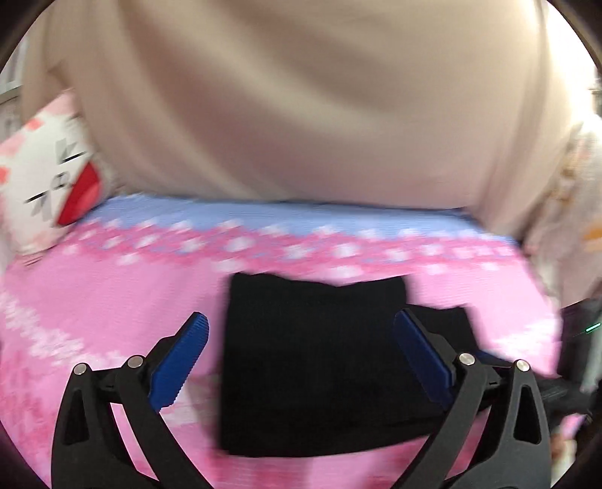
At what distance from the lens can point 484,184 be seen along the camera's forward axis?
391 millimetres

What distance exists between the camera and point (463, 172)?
0.360 meters

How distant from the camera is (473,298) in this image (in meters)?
0.333

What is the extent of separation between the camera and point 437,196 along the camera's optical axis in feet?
1.384

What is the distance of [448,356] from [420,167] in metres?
0.370

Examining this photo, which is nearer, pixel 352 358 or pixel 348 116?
pixel 352 358

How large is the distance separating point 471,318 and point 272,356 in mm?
323

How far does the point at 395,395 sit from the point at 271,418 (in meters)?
0.134

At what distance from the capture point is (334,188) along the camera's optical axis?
41.9 cm

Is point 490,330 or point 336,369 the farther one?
point 490,330

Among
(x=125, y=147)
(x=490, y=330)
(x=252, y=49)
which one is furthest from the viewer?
(x=125, y=147)

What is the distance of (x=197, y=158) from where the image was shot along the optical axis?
15.28 inches

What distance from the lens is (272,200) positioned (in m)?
0.484

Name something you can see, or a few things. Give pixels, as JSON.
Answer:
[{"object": "blue band", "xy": [263, 214]}, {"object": "white cartoon pillow", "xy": [49, 169]}, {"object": "pink floral bedspread", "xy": [94, 293]}]

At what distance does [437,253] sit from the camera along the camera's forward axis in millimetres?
416

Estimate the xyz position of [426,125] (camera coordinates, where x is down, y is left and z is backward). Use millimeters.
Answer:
(-191, -200, -292)

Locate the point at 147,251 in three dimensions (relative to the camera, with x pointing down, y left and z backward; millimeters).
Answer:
(11, 274, -348)

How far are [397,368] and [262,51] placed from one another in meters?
0.437
